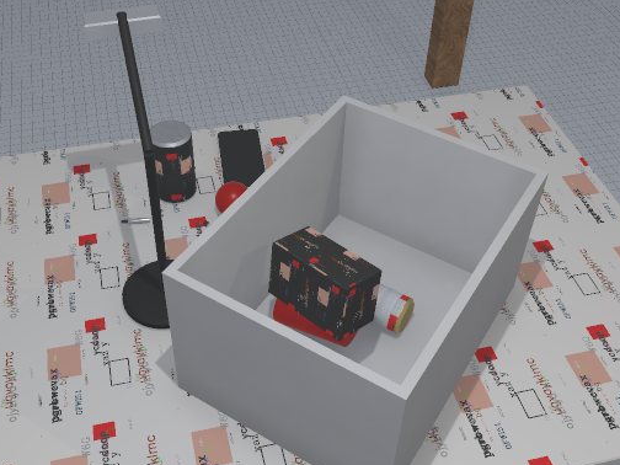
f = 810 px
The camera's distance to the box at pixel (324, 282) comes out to 0.96 m.
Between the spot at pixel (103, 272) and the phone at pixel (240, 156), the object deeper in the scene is the phone at pixel (240, 156).
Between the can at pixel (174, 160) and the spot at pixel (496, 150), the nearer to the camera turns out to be the can at pixel (174, 160).
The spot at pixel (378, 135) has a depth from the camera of 1.13 m.
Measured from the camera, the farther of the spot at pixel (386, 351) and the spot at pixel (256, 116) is the spot at pixel (256, 116).
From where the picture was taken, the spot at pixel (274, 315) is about 1.08 m away.
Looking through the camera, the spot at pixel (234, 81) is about 2.78 m away.
